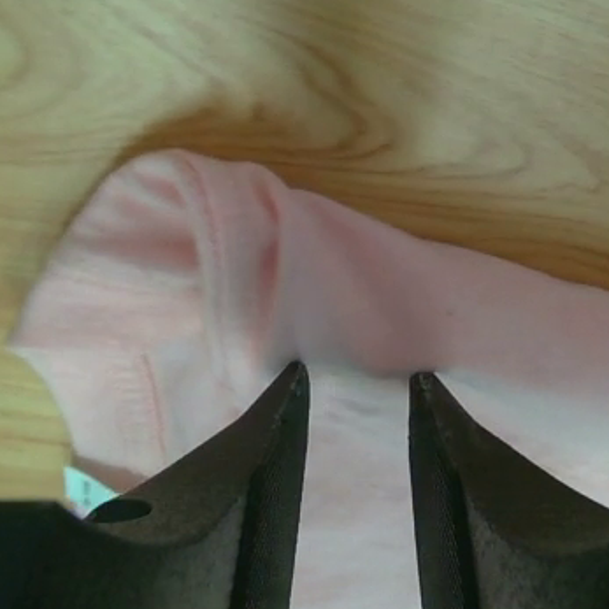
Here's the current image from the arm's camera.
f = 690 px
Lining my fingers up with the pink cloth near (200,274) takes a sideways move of 3 centimeters left.
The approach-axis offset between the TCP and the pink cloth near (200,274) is 2 centimeters.
